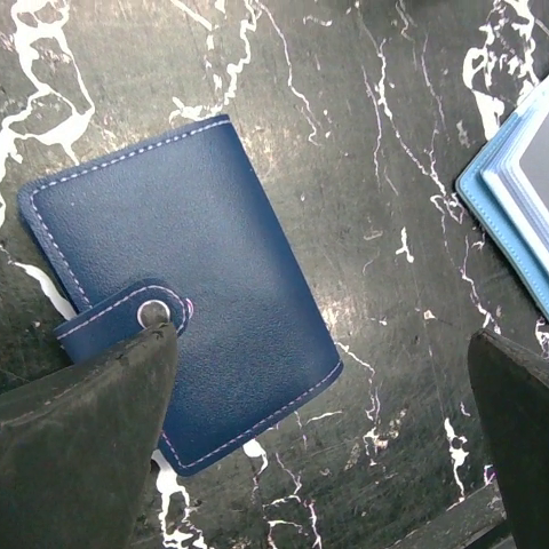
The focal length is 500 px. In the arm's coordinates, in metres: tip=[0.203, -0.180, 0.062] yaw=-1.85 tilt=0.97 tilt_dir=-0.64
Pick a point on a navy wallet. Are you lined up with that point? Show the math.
Navy wallet: at (153, 225)
Going straight down, the gripper lands at: (280, 328)
Error right in the picture: about -0.044 m
Error up in the picture: about 0.034 m
Picture right, in the arm's axes = (cos(yaw), sin(yaw)) = (cos(-1.85), sin(-1.85)) = (-0.276, -0.961)
Picture up, in the arm's axes = (-sin(yaw), cos(yaw)) = (0.961, -0.276)
Move = error right * picture right + error up * picture up = -0.044 * (-0.276, -0.961) + 0.034 * (0.961, -0.276) = (0.045, 0.033) m
New position = tip + move = (0.203, -0.180) + (0.045, 0.033) = (0.248, -0.147) m
Distance to move = sqrt(0.045^2 + 0.033^2) = 0.056 m
Lined up (within 0.02 m)? 0.056 >= 0.02, so no
